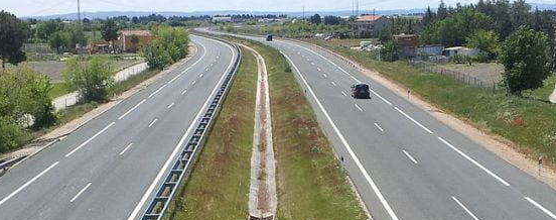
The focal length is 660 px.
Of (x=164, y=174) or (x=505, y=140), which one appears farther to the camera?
(x=505, y=140)

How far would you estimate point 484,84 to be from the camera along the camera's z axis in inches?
2446

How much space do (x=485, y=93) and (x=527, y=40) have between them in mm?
5402

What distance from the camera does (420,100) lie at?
196 feet

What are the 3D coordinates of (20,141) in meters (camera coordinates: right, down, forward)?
(-16.41, 2.04, 42.80)

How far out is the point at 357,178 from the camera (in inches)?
1264

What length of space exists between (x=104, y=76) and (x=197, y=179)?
3538 centimetres

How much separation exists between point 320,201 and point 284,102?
3125cm

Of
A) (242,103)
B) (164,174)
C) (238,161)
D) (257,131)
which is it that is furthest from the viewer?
(242,103)

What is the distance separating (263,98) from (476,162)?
123ft

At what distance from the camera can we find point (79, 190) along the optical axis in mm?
29332

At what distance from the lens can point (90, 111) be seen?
185 feet

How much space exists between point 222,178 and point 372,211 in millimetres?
9488

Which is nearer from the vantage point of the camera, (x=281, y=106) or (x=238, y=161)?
(x=238, y=161)

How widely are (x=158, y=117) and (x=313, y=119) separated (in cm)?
1206

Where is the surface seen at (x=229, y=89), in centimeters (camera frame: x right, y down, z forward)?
(-483, -204, 6611)

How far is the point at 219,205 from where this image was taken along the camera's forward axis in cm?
2915

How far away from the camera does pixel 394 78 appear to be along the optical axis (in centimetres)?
7631

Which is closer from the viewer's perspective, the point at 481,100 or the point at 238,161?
the point at 238,161

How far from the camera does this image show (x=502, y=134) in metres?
42.0

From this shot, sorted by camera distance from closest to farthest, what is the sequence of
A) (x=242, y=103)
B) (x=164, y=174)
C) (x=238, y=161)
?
(x=164, y=174)
(x=238, y=161)
(x=242, y=103)

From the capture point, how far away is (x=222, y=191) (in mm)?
31383

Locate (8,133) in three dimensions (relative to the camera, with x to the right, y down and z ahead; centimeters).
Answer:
(-1591, 141, 3968)
